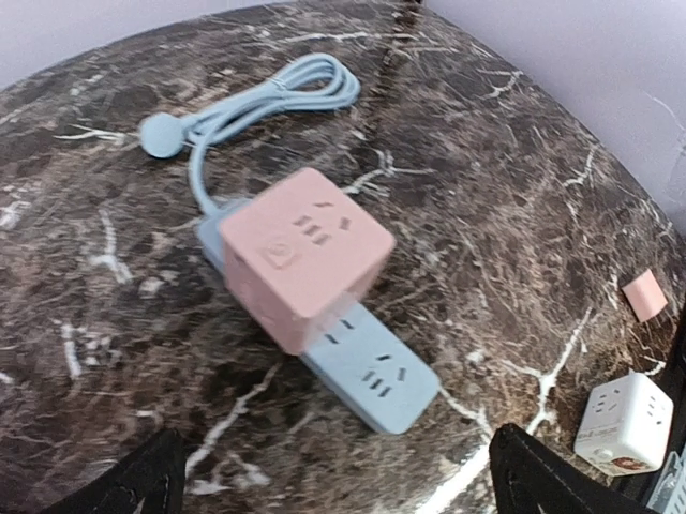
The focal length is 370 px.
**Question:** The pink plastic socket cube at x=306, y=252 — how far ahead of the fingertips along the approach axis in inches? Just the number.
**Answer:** 3.2

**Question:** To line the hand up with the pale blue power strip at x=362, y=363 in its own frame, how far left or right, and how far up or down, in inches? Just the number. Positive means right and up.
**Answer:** (+0.5, -1.8)

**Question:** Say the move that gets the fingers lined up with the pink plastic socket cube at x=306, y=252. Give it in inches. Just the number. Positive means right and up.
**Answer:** (-0.6, +1.0)

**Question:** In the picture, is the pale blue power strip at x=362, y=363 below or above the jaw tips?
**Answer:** above

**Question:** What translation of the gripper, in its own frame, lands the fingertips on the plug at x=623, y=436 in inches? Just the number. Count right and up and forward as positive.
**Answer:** (+7.3, -3.4, +1.8)

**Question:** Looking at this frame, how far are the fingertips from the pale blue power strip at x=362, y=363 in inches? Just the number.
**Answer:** 4.1

